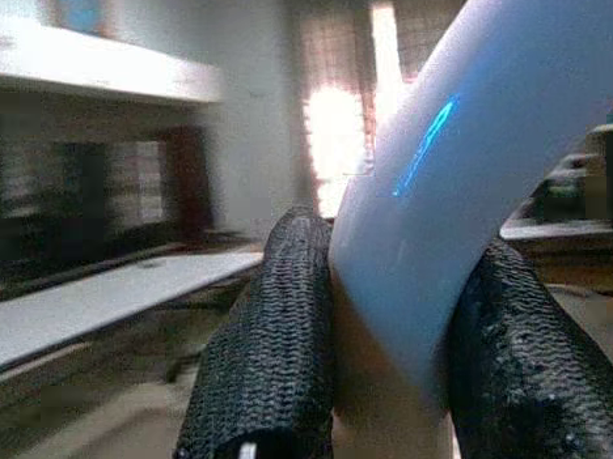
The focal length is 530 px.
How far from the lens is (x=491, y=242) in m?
0.081

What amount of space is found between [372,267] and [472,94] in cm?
2.7

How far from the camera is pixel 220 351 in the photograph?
66 millimetres

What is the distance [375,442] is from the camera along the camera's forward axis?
82mm

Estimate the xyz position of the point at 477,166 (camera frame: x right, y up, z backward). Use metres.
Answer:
(0.022, 0.008, -0.068)

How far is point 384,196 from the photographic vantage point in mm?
72

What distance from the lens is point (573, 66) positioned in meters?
0.065

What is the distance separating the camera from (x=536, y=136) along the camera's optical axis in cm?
6.8

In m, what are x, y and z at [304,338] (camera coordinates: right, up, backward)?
(0.000, -0.013, -0.065)

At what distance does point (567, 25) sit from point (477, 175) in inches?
0.87

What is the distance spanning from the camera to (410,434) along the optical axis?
0.080 m

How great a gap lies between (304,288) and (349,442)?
28mm

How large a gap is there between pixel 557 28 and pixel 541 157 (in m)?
0.017

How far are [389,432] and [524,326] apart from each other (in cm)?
2.8

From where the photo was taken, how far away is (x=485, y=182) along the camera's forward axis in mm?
68

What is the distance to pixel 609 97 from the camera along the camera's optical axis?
6.8 cm

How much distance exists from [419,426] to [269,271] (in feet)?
0.106

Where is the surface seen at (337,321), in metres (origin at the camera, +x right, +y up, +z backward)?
(0.005, -0.013, -0.078)
